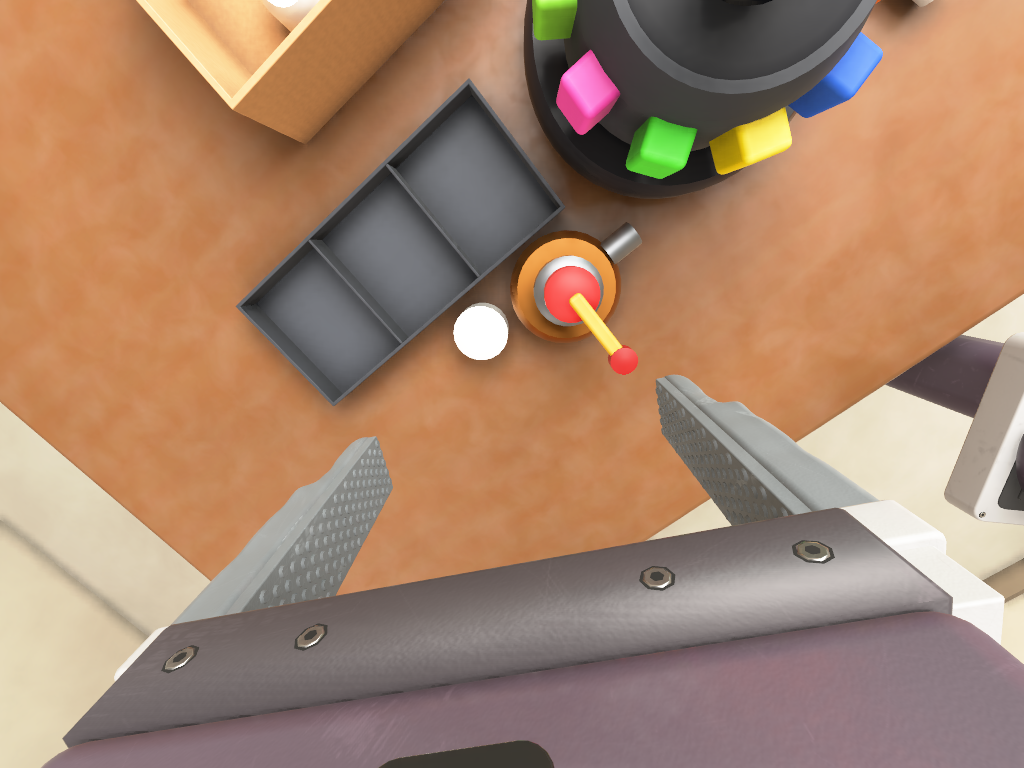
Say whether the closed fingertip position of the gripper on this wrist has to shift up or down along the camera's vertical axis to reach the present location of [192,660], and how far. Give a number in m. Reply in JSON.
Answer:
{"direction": "down", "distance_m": 0.020}

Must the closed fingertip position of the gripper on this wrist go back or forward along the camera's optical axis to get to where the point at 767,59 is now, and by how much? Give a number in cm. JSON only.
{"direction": "forward", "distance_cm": 11.4}

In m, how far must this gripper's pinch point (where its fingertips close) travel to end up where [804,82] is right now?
0.327

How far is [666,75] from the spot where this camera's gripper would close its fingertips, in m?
0.275

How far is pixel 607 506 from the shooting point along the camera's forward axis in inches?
23.87

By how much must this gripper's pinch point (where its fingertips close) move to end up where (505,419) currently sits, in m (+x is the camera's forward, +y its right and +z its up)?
(0.390, -0.011, -0.024)

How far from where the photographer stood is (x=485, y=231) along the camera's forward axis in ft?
1.669

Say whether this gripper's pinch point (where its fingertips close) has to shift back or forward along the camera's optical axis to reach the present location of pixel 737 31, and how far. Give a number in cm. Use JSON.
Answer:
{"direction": "forward", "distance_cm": 11.0}

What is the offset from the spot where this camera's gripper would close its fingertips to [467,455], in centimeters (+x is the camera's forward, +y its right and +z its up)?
(40.5, -5.9, -7.1)

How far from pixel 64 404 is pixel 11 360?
0.076 metres

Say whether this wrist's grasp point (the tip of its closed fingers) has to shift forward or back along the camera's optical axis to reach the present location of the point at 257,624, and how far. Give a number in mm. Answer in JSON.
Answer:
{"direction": "back", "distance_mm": 112}

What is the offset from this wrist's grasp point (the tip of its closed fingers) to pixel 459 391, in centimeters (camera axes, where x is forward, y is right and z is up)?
(38.1, -6.7, 1.1)

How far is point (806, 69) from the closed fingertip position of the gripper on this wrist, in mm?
319

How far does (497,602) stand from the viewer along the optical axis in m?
0.066

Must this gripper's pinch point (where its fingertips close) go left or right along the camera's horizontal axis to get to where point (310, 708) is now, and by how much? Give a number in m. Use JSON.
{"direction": "left", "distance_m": 0.027}

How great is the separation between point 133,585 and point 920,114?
228.9 cm

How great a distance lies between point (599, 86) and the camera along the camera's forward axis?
341 mm

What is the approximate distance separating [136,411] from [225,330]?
16.7 centimetres

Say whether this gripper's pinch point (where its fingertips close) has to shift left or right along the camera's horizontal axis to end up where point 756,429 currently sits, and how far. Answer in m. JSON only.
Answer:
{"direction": "right", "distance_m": 0.060}

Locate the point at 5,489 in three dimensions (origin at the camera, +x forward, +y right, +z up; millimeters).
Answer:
(1513, -1652, -344)
